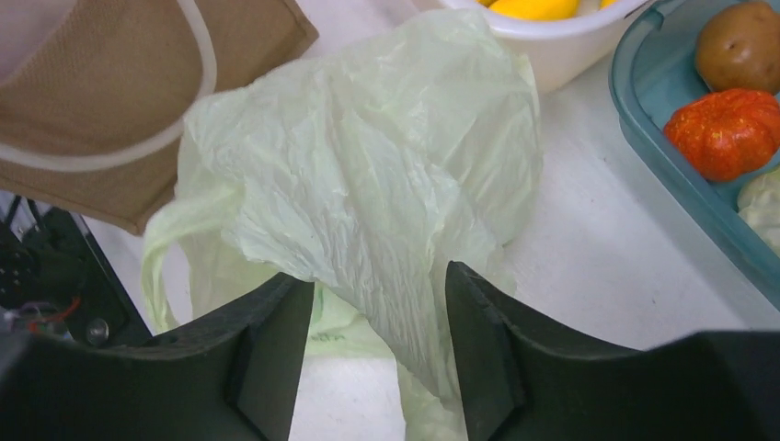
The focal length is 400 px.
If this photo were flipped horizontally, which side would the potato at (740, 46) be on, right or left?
left
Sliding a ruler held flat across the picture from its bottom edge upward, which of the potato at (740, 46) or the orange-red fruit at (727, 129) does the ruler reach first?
the orange-red fruit
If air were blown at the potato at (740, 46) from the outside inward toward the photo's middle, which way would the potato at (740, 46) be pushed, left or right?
left
